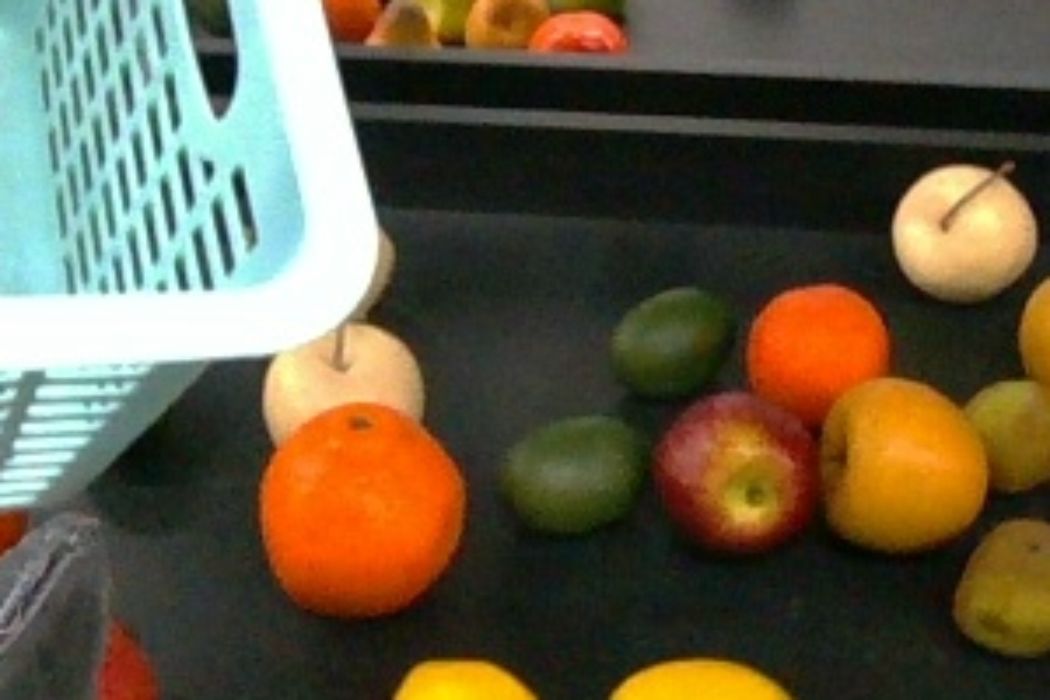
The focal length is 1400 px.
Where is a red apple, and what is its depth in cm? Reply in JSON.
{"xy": [733, 460], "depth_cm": 67.1}
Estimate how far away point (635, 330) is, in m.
0.81
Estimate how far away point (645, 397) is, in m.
0.81
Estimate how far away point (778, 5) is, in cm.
147.3
